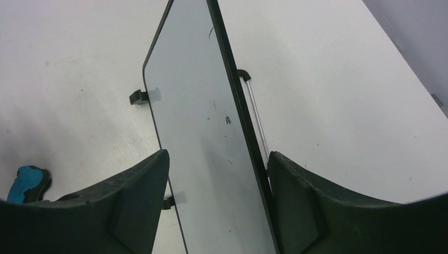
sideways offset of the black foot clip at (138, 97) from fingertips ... Left: 11 cm.
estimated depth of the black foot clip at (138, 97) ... 32 cm.
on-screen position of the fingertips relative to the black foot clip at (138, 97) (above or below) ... Below.
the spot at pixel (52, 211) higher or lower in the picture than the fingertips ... Lower.
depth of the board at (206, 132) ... 18 cm.
